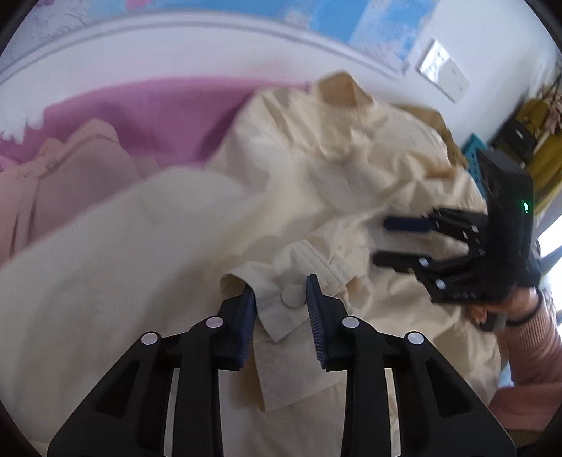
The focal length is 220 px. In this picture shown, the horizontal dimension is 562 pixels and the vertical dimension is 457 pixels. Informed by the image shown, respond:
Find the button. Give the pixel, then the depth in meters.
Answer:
(292, 295), 0.125 meters

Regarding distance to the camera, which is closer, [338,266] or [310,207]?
[338,266]

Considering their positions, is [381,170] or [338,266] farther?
[381,170]

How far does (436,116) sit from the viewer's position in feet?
1.12

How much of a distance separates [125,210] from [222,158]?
0.10 m

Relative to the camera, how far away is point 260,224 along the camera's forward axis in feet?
0.54

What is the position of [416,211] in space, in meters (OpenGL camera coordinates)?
(0.160, 0.020, -0.224)

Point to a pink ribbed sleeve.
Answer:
(536, 352)

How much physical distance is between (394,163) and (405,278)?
5.39 inches

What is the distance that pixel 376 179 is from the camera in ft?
0.77

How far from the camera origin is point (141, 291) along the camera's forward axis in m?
0.11

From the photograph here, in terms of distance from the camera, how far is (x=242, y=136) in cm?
18.8

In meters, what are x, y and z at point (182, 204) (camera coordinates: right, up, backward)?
(-0.067, 0.016, -0.140)

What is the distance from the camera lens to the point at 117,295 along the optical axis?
102mm

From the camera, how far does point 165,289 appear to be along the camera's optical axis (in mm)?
117

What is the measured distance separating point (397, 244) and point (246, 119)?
20.8 cm

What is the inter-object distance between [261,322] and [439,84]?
561 millimetres

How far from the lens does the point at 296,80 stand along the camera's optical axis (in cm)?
25.7

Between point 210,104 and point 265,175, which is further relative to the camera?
point 210,104
